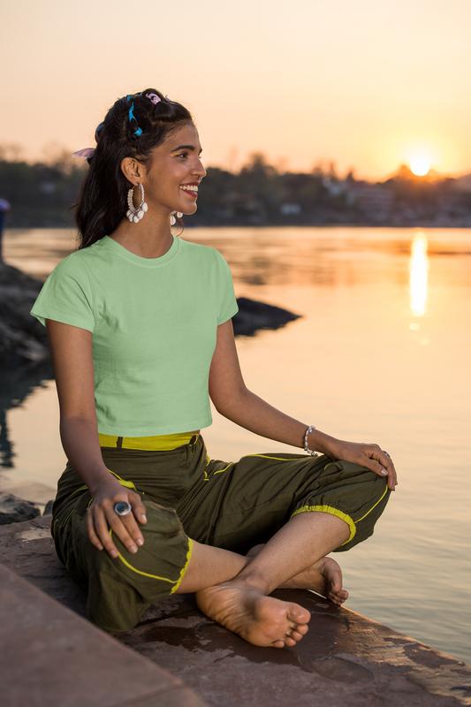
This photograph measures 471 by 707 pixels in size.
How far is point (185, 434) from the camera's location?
6.71 feet

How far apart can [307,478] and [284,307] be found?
8.55m

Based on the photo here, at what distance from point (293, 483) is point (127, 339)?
1.99 feet

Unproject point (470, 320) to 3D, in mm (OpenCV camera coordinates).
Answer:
(2928, -413, 9500)

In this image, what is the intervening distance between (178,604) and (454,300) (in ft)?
34.6

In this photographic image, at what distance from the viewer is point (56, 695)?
38.9 inches

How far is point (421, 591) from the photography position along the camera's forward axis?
267 cm

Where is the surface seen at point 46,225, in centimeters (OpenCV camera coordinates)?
(-1440, -973, 5809)

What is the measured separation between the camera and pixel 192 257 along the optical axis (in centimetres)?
217

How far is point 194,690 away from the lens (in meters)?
1.51

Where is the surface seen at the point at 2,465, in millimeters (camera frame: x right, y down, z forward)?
(-1231, 590, 4023)

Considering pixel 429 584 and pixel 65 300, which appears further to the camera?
pixel 429 584

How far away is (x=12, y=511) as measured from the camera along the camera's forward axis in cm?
280

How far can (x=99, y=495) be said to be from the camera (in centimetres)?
160

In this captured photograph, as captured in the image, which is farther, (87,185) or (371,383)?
(371,383)

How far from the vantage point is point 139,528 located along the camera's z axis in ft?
5.17

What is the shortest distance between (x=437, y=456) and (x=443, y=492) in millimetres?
539

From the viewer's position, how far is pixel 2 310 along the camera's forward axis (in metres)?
7.45

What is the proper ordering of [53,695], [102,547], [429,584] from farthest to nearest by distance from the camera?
[429,584]
[102,547]
[53,695]

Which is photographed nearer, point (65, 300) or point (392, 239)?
point (65, 300)

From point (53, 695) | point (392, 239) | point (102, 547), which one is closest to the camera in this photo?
point (53, 695)

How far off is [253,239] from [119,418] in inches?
1521

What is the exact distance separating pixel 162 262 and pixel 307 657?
3.51ft
